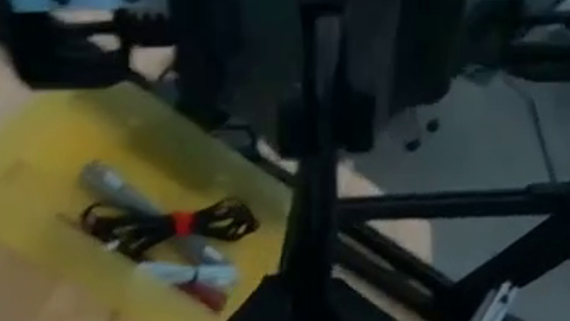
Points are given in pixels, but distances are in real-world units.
Query: Can you estimate how far the spot at 193,267 is from the spot at 88,255?
Result: 12.2 cm.
Query: Which object, the spot at 477,225 or the spot at 88,255, has more distance to the camera?
Result: The spot at 477,225.
Query: what depth is the spot at 569,279 at
Result: 302.7 cm.
Query: The spot at 193,267 or the spot at 435,78, which one's closer?
Result: The spot at 435,78.
Query: Which is nearer to us in this shot, the spot at 241,261 or the spot at 71,247?
Result: The spot at 71,247.
